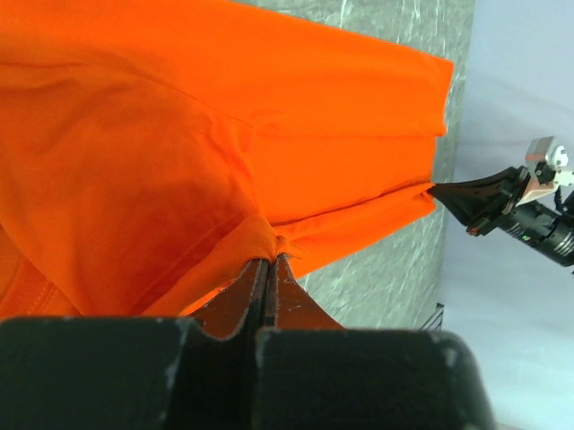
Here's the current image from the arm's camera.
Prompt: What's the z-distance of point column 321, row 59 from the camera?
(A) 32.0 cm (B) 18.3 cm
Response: A

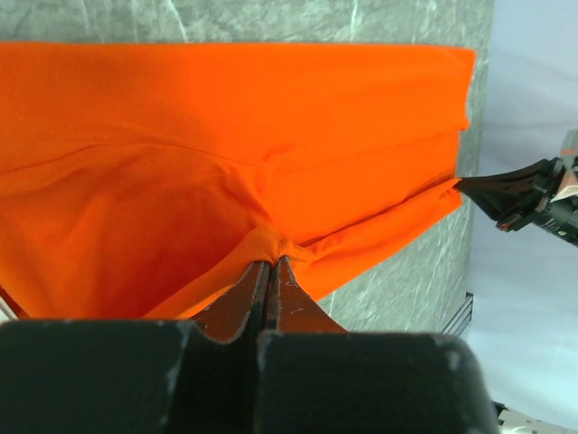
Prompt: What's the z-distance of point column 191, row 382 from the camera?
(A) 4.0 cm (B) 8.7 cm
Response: A

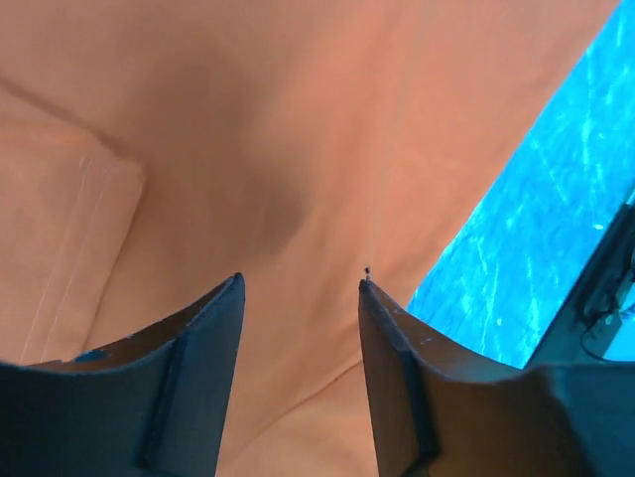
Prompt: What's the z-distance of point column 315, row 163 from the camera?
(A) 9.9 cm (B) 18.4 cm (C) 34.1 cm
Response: B

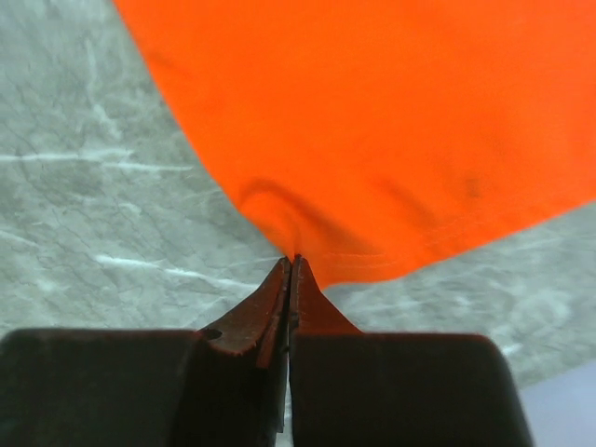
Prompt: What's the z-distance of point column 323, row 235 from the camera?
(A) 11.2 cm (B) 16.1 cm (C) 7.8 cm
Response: B

